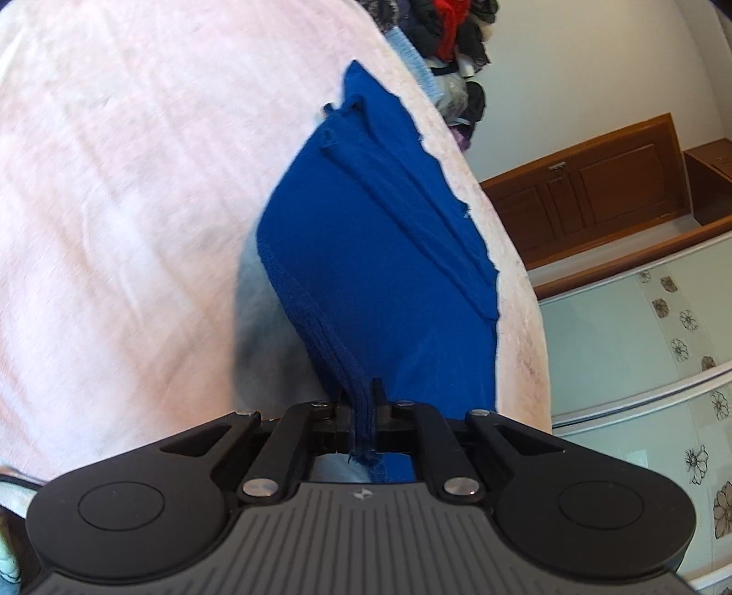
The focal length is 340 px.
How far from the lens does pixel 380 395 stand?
12.3cm

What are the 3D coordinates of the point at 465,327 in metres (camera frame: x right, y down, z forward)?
(0.138, 0.031, 0.438)

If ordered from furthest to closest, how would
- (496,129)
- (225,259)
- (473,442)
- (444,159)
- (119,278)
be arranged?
(496,129)
(444,159)
(225,259)
(119,278)
(473,442)

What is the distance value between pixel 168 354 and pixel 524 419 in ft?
2.192

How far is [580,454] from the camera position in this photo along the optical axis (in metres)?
0.062

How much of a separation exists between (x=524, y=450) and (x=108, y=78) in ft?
0.868

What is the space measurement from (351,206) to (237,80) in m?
0.151

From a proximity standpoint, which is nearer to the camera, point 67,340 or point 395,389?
point 67,340

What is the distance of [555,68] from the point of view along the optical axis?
1.662 m

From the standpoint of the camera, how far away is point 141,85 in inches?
5.84

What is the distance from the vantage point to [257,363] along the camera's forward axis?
0.611 ft

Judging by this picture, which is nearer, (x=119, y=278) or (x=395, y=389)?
(x=119, y=278)

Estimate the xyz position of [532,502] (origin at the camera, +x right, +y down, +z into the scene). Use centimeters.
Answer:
(3.2, 3.7, 5.0)

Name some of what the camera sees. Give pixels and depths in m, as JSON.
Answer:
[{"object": "wooden cabinet", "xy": [590, 188], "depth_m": 2.118}, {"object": "pale pink bed cover", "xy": [137, 192], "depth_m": 0.147}, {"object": "blue garment", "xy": [380, 256], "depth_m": 0.313}]

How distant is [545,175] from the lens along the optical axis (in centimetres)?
220.1

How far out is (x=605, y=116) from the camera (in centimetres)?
174.2

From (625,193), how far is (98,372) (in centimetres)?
307.2

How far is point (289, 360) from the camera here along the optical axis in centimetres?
20.6
